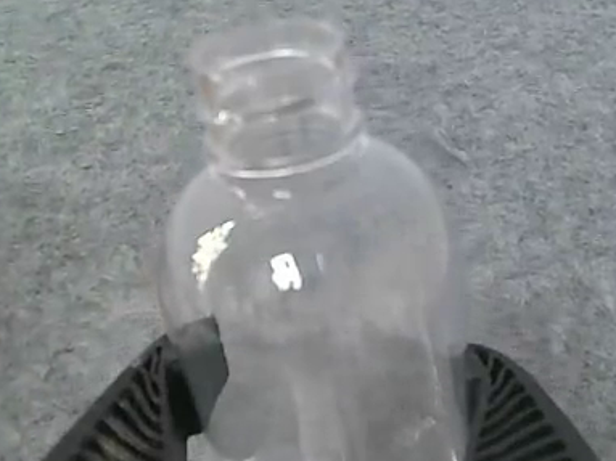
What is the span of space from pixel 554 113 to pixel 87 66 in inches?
9.94

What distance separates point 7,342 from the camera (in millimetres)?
289

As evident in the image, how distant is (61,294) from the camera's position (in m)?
0.303

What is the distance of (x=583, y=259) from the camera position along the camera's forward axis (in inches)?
11.76

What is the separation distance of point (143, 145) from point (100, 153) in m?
0.021

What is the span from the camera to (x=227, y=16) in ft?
1.422

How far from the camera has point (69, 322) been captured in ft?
0.964

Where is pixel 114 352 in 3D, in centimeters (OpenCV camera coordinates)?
(-7.3, 4.6, 28.3)

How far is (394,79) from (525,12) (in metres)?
0.104

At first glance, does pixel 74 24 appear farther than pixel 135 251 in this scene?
Yes

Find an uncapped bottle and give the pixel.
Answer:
(309, 235)

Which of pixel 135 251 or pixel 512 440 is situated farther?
pixel 135 251

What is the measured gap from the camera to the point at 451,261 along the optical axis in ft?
0.992

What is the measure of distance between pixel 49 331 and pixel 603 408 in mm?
210

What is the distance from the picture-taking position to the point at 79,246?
12.59 inches

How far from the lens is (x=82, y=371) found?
0.915 feet

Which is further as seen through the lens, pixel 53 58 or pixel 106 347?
pixel 53 58

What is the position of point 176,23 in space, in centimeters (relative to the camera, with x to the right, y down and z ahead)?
(-7.8, -12.3, 43.2)
